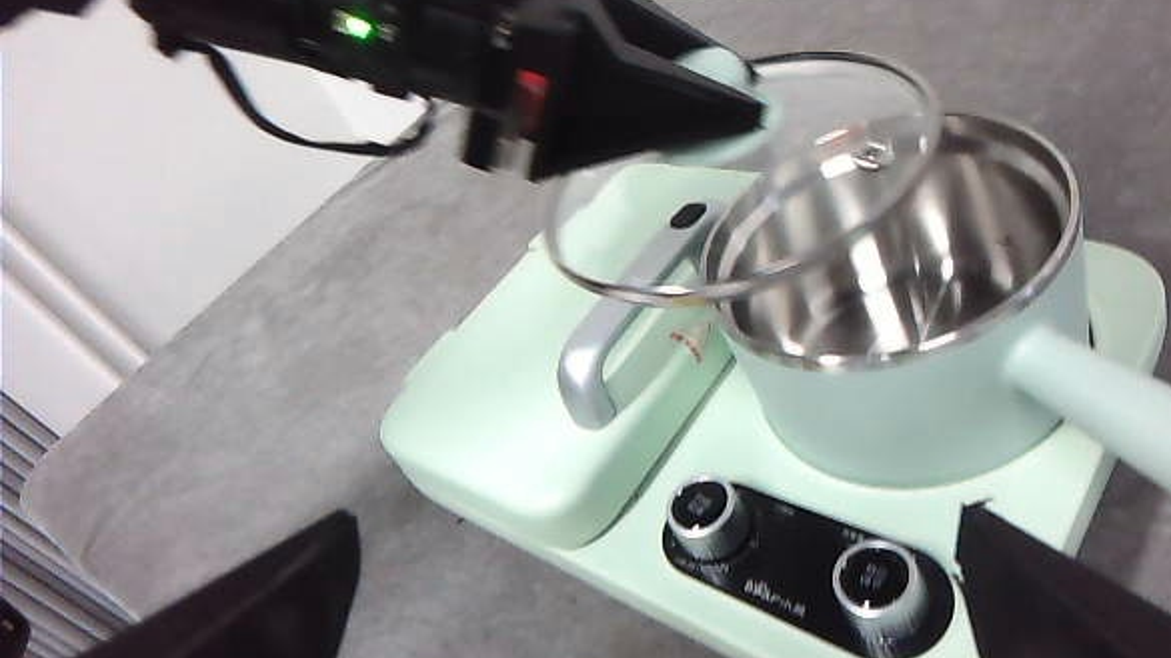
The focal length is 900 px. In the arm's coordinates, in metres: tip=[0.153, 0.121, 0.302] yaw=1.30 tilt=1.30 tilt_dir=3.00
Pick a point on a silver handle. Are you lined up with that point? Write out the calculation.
Silver handle: pixel (581, 375)
Going straight down, the gripper lands: below the image
Gap right in the image: about -0.107 m
Gap up in the image: about 0.238 m
Image right, in the arm's axes = (cos(yaw), sin(yaw)) = (cos(1.30), sin(1.30)) = (0.267, 0.964)
Image up, in the arm's axes = (-sin(yaw), cos(yaw)) = (-0.964, 0.267)
Move = gap right * image right + gap up * image up = -0.107 * (0.267, 0.964) + 0.238 * (-0.964, 0.267) = (-0.258, -0.040) m
New position = tip + move = (0.153, 0.121) + (-0.258, -0.040) = (-0.105, 0.081) m
Length of the move = sqrt((-0.258)^2 + (-0.040)^2) = 0.261 m
Lined up (within 0.02 m)? 0.261 >= 0.02, so no
